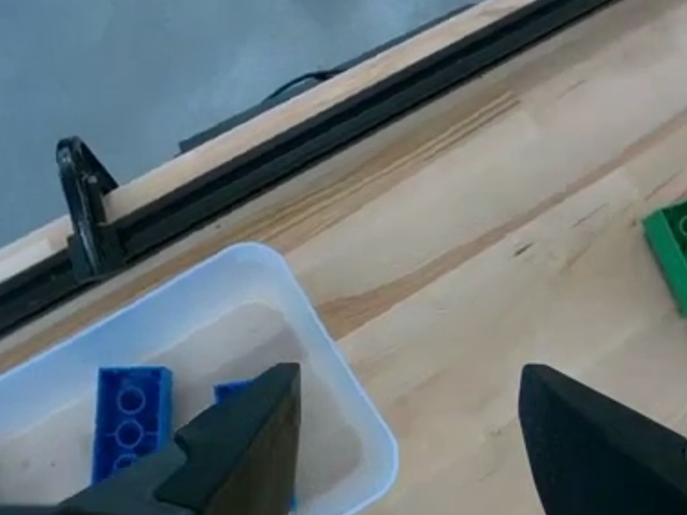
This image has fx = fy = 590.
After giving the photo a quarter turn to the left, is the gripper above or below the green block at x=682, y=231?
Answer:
below
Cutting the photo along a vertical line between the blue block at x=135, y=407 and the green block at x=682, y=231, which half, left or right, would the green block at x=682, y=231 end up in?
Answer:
right
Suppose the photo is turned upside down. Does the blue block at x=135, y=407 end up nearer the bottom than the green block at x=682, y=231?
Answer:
no
